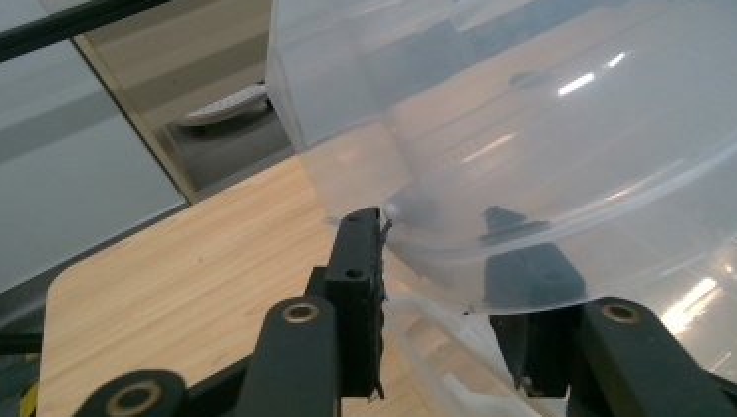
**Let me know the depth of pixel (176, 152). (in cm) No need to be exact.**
169cm

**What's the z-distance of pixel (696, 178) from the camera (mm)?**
69mm

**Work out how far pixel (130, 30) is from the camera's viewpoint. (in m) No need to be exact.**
1.19m

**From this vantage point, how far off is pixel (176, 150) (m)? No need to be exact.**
1.77m

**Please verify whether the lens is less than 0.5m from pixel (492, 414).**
yep

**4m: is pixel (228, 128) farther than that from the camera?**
nope

